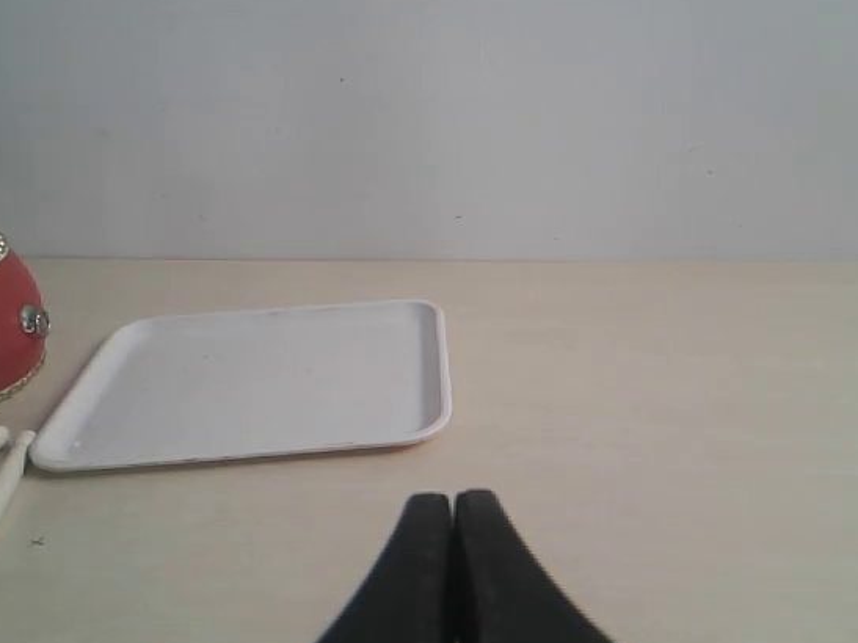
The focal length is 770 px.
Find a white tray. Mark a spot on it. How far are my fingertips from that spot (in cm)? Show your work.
Where the fingertips would meet: at (447, 551), depth ~ 12.0 cm
White tray: at (275, 381), depth ~ 55.0 cm
Ahead = object depth - fingertip depth = 55.0 - 12.0 = 43.0 cm
Right of the fingertips ~ -11.7 cm
Down from the fingertips ~ 0.0 cm
Distance = sqrt(ahead**2 + right**2 + down**2) = sqrt(43.0**2 + (-11.7)**2 + 0.0**2) = 44.6 cm
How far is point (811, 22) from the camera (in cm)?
57.2
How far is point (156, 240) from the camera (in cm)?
77.7
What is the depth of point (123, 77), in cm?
69.1
